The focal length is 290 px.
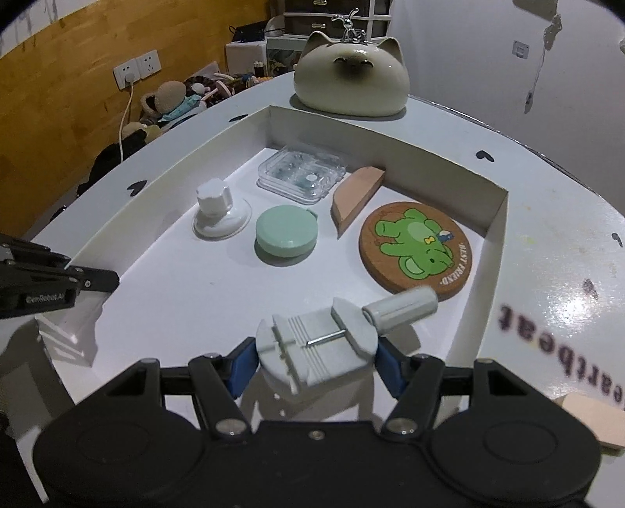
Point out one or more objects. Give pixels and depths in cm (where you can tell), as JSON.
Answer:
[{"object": "white tray", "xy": [494, 231]}, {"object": "frog coaster", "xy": [416, 250], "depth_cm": 22.3}]

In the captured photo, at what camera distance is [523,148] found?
35.8 cm

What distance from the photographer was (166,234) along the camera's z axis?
246 mm

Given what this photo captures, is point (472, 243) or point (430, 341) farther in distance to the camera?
point (472, 243)

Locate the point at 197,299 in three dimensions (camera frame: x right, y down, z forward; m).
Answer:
(-0.093, 0.021, 0.207)

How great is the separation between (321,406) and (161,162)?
1.123 ft

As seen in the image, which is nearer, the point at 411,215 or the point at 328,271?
the point at 328,271

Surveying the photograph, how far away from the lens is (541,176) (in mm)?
317

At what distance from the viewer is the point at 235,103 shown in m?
0.41

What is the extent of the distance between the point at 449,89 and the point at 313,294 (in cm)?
103.2

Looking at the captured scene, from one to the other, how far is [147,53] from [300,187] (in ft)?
2.98

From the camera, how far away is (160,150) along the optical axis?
0.34 meters

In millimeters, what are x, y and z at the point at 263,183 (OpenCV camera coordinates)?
(-56, -89, 280)

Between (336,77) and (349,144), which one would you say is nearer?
(349,144)

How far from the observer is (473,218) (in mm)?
247

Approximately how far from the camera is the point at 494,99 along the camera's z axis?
29.05 inches

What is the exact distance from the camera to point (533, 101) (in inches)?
25.40

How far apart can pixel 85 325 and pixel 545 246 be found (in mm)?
458
